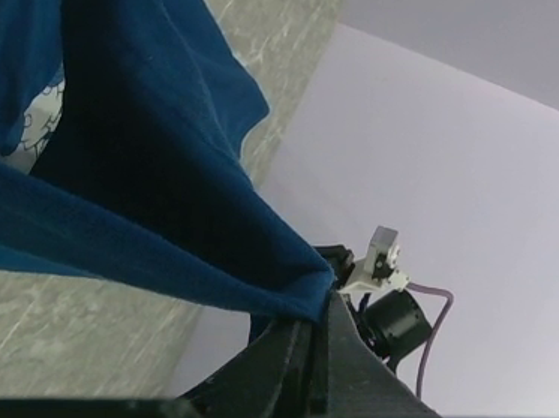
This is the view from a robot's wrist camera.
### Estimate the camera's range to the point at x=306, y=174. Reply in plain English.
Roughly 91.9cm from the viewpoint.

### depth of the point at x=405, y=32 relative to the point at x=292, y=12, how much more
Reply in plain English.
It's 18.4cm farther away.

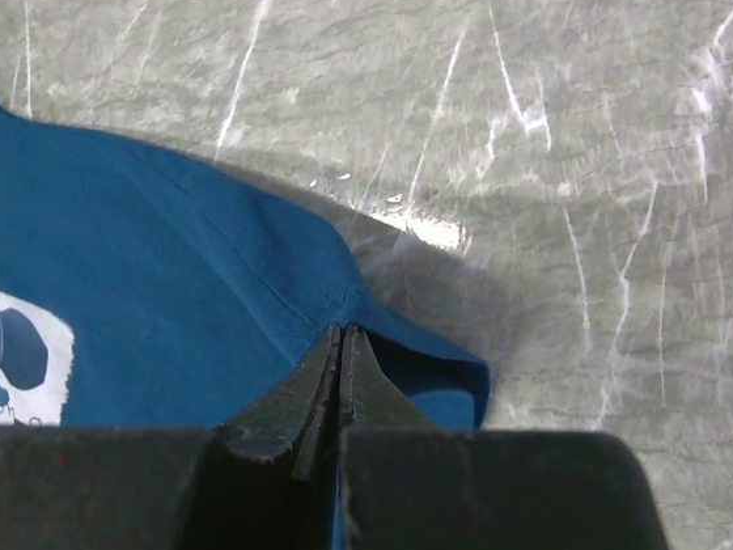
### Estimate the camera's range to the point at x=63, y=321. Reply in plain English.
Roughly 34.1cm from the viewpoint.

### depth of the point at x=94, y=299 relative to the point at x=573, y=36, how much more
Reply in plain English.
It's 12.6cm farther away.

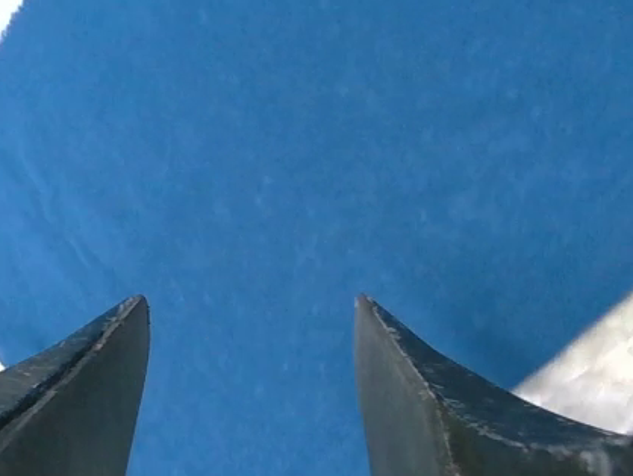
### Estimate the camera's range to the point at x=515, y=47. Reply in plain English.
Roughly 18.9cm from the viewpoint.

